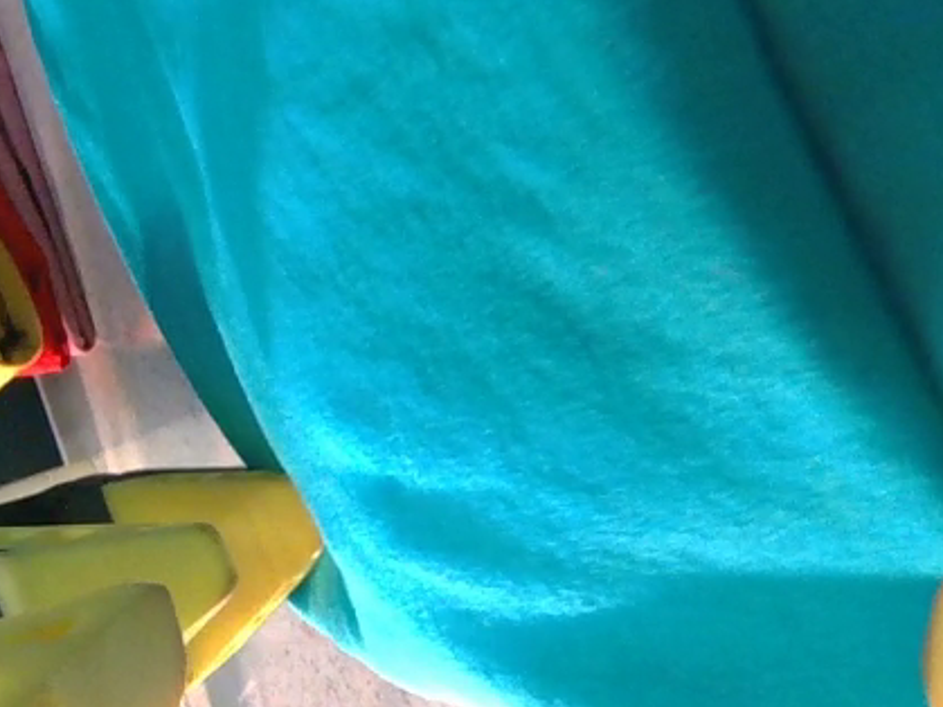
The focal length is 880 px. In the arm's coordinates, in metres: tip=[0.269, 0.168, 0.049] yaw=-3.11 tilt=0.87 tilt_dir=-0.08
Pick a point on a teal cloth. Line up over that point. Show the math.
Teal cloth: pixel (539, 124)
Spot straight below the gripper: (679, 550)
Offset right in the image ~ -0.017 m
Offset up in the image ~ 0.050 m
Image right, in the arm's axes = (cos(yaw), sin(yaw)) = (cos(-3.11), sin(-3.11)) = (-1.000, -0.032)
Image up, in the arm's axes = (-sin(yaw), cos(yaw)) = (0.032, -1.000)
Move = offset right * image right + offset up * image up = -0.017 * (-1.000, -0.032) + 0.050 * (0.032, -1.000) = (0.019, -0.049) m
Goal = tip + move = (0.269, 0.168) + (0.019, -0.049) = (0.288, 0.119) m
Length of the move = sqrt(0.019**2 + (-0.049)**2) = 0.053 m
Lined up before the move (within 0.02 m)? 0.053 >= 0.02, so no
